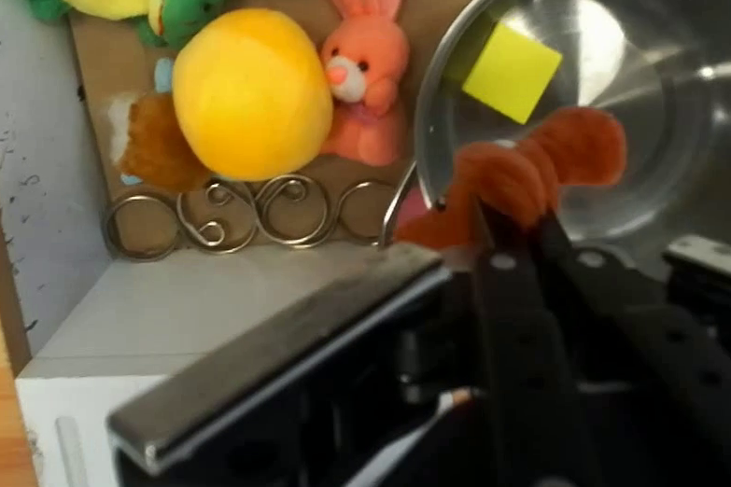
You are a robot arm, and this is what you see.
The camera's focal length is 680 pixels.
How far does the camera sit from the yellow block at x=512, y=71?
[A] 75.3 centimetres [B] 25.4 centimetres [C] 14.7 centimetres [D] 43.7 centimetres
[B] 25.4 centimetres
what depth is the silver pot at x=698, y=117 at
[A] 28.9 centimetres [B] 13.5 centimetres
[A] 28.9 centimetres
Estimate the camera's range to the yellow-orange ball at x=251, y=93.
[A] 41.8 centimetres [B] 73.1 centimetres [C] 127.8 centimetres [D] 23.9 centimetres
[D] 23.9 centimetres
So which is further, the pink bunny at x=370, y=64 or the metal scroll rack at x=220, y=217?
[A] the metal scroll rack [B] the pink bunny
[A] the metal scroll rack
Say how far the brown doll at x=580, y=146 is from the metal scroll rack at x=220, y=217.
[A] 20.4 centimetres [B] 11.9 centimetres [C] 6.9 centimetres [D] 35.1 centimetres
[A] 20.4 centimetres
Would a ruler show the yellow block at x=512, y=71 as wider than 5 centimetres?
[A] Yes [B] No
[B] No
